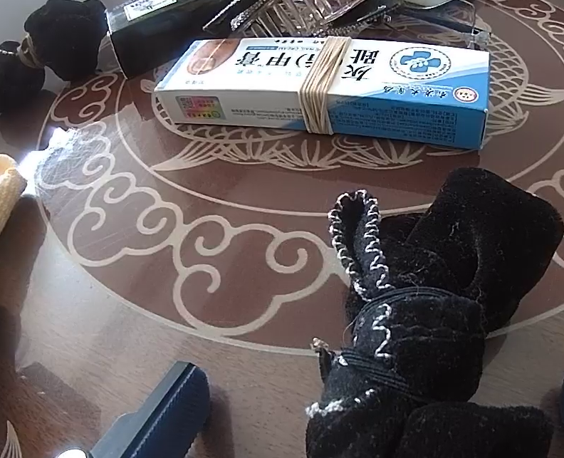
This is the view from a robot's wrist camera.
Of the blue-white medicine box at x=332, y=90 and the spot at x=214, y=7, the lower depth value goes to the blue-white medicine box at x=332, y=90.
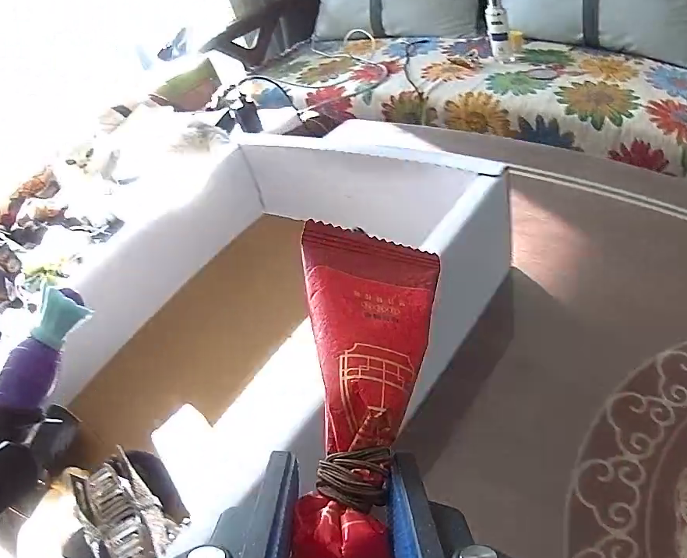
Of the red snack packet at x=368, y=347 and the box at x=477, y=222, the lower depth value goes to the red snack packet.
